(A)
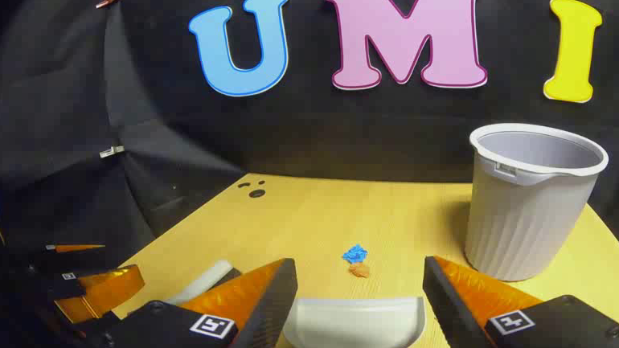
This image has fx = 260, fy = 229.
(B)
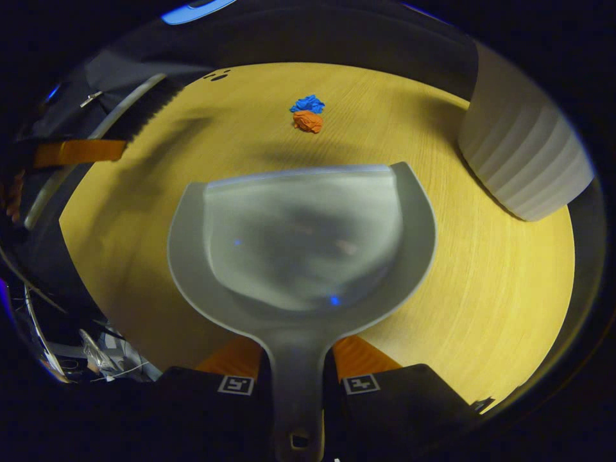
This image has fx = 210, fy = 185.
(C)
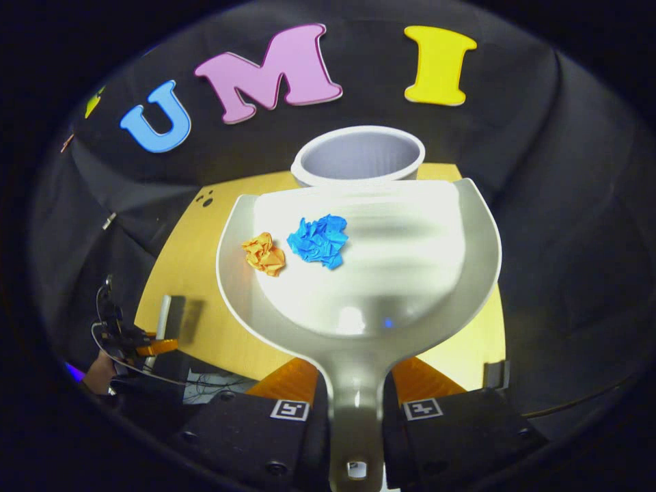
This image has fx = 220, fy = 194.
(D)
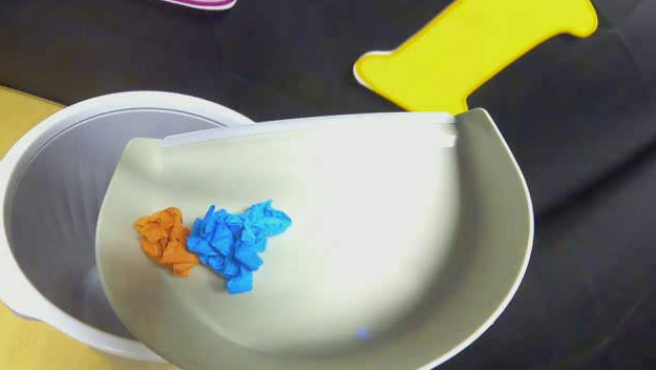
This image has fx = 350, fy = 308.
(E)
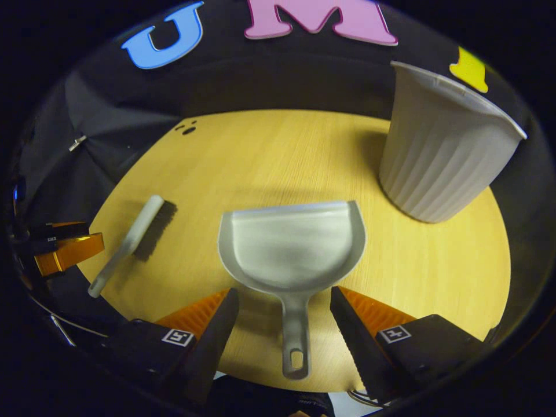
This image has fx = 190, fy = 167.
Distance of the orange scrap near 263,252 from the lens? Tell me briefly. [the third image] Around 17.5 cm.
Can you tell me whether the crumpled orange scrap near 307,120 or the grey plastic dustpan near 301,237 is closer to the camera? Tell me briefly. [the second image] The grey plastic dustpan is in front.
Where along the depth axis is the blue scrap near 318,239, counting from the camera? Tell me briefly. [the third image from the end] About 17.2 cm.
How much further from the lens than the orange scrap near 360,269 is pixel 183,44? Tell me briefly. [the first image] Around 16.5 cm, I think.
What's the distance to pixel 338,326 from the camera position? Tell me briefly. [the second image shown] 11.9 cm.
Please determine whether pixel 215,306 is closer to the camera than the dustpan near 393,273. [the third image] No.
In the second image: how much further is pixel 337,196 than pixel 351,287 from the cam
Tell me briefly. Depth difference is 2.7 cm.
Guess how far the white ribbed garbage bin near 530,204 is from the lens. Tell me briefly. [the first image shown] Its depth is about 24.0 cm.
